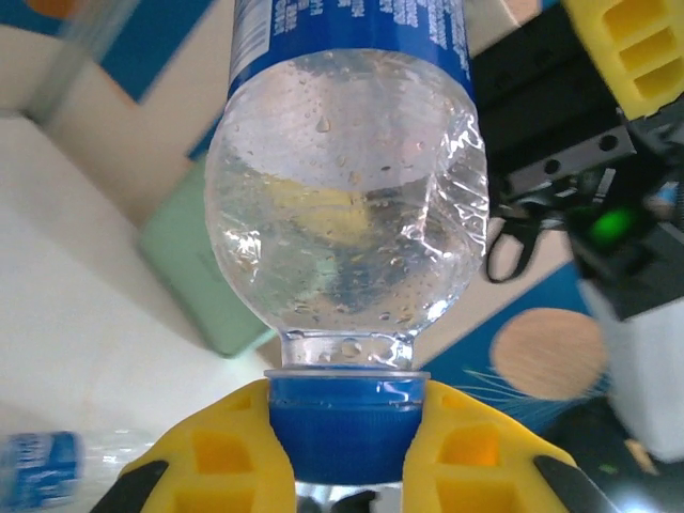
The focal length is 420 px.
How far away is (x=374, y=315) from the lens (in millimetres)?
78

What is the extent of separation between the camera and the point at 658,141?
221 millimetres

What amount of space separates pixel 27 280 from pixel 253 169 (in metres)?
0.55

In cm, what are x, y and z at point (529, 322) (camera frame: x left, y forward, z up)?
(-27.9, 62.5, -9.9)

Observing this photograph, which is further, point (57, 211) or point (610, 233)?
point (57, 211)

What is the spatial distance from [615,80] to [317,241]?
3.64 inches

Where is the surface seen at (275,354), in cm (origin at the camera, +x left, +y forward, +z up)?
(12.0, 74.6, -17.5)

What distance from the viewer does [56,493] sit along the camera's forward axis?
13.11 inches

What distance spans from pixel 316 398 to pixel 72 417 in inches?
18.59

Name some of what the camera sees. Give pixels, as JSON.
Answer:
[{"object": "clear bottle", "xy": [347, 214]}]

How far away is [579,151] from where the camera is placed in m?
0.16

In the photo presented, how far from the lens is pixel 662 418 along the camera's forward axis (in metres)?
0.33

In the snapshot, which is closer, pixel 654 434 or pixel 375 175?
pixel 375 175

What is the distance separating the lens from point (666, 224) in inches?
8.77

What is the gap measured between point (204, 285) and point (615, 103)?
570 millimetres

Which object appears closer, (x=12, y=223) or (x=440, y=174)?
(x=440, y=174)

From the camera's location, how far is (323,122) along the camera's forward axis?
7.7cm

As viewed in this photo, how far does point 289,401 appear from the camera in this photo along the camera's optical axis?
76mm
